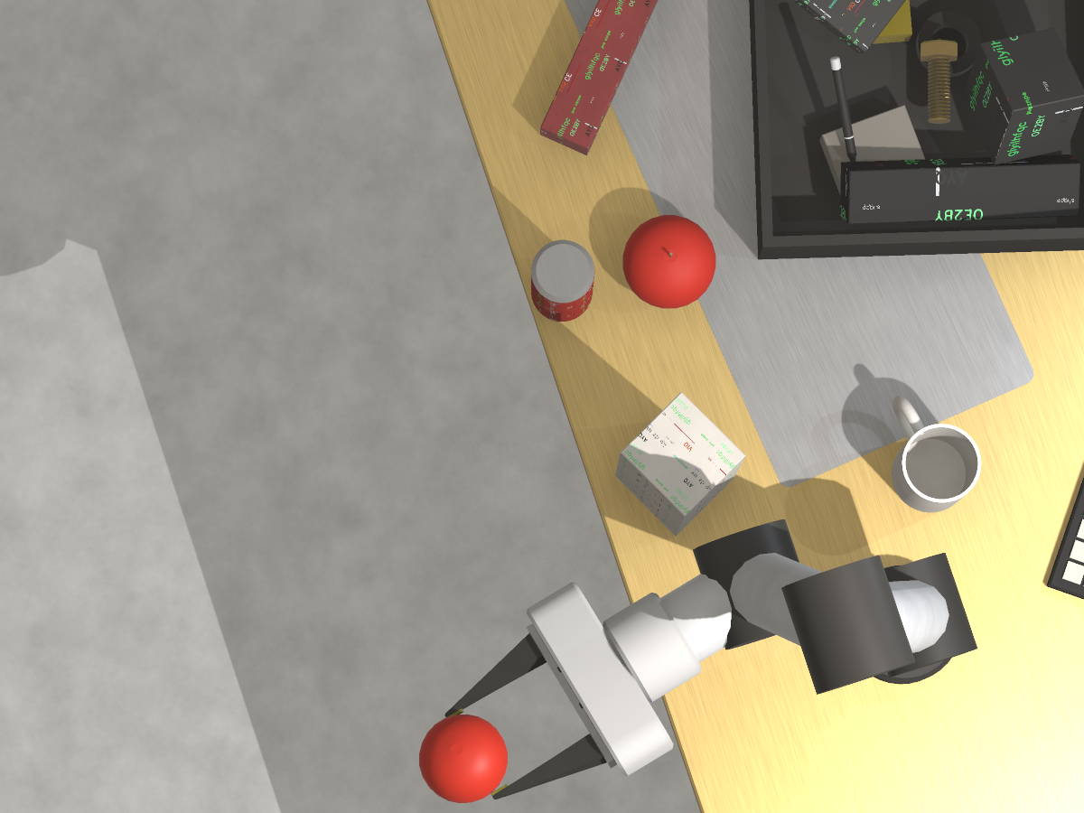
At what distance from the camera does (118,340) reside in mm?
4587

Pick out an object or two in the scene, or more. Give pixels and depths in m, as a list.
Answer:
- pen (844, 108): 3.620 m
- box (958, 189): 3.620 m

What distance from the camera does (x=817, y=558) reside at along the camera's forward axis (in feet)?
11.973

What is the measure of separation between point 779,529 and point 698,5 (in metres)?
0.591

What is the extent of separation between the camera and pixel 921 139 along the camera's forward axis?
368.4 cm

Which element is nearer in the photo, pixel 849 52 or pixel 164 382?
pixel 849 52

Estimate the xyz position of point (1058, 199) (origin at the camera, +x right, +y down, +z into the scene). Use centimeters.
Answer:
(44.1, -17.7, 363.5)

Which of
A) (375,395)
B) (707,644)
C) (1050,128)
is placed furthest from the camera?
(375,395)

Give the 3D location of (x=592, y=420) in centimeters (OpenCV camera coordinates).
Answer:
(4.3, 1.2, 366.1)

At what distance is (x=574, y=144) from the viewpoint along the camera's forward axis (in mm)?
3659

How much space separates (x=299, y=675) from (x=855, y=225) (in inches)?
43.87

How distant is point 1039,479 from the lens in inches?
143.97

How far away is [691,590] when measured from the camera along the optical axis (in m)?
3.313

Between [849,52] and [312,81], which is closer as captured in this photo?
[849,52]

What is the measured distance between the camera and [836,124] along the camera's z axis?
3685 mm

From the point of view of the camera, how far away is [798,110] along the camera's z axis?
12.095 feet

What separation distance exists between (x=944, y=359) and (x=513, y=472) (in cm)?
98.8

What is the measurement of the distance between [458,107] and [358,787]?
743mm
